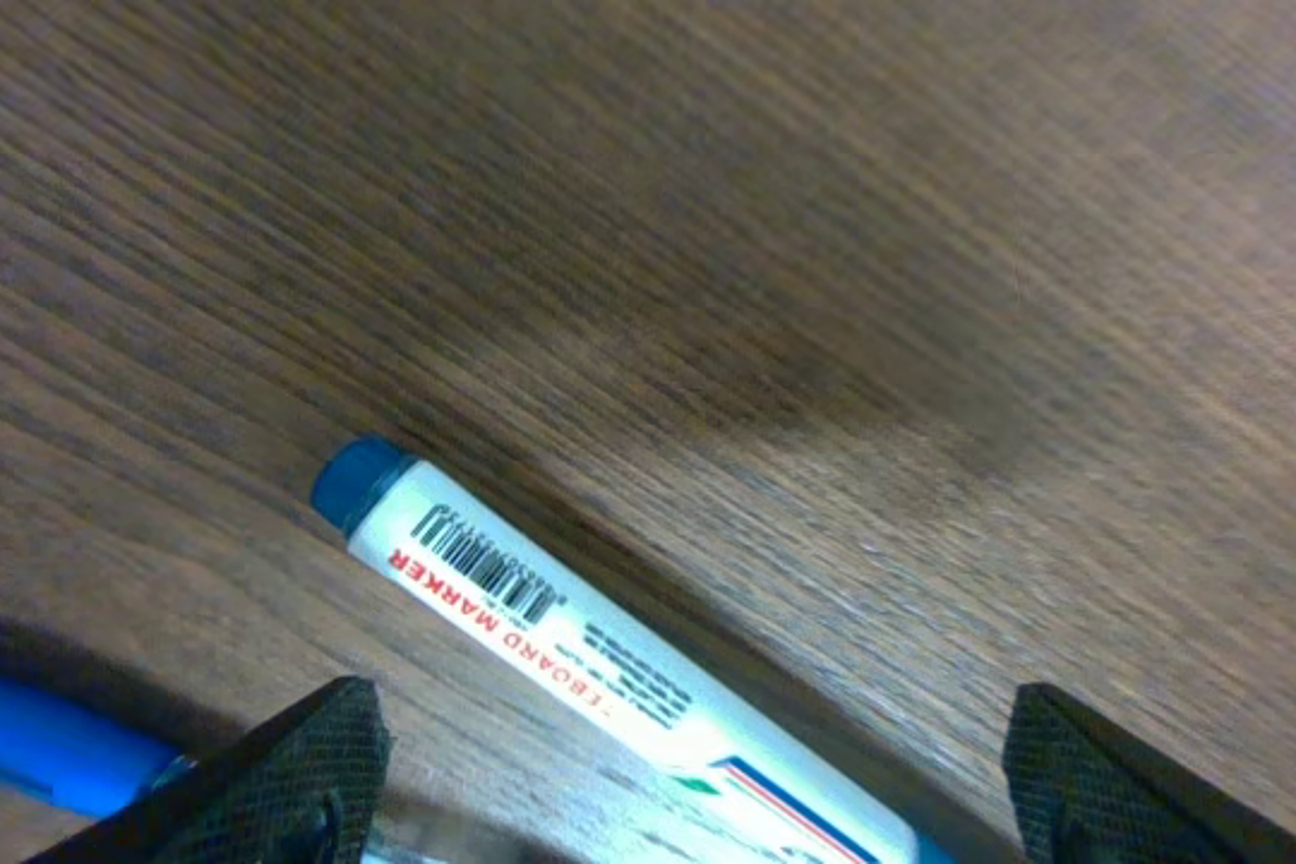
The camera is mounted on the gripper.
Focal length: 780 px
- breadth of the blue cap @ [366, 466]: 1.3 cm.
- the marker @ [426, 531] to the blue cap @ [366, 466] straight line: 1.3 cm.
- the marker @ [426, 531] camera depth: 10.3 cm.
